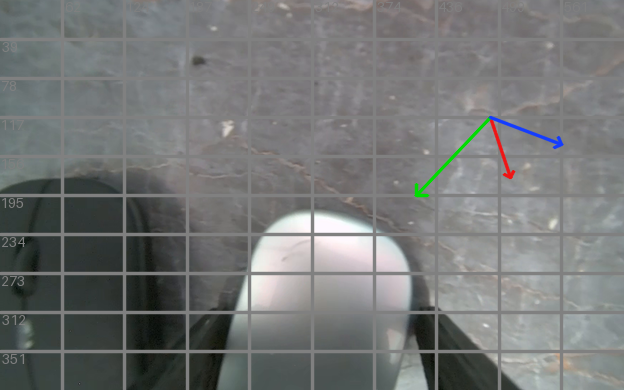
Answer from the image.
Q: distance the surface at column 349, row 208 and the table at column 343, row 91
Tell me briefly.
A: The distance is about 1.5 in.
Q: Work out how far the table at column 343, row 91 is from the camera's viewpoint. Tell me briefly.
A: Estimated at 3.2 in.
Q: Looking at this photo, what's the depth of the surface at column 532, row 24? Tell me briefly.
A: 3.0 in, roughly.
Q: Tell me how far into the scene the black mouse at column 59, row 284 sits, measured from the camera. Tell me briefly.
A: Somewhere near 2.9 in.
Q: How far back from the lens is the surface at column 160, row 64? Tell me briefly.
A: Somewhere near 3.2 in.
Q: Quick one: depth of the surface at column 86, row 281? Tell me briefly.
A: Looks like 2.9 in.
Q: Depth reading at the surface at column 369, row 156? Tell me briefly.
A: 3.3 in, roughly.
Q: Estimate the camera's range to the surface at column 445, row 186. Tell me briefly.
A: 3.4 in or so.
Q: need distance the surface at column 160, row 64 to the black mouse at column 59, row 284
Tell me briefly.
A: I'd say 2.7 in.
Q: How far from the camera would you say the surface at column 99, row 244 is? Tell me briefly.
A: Depth: 2.9 in.
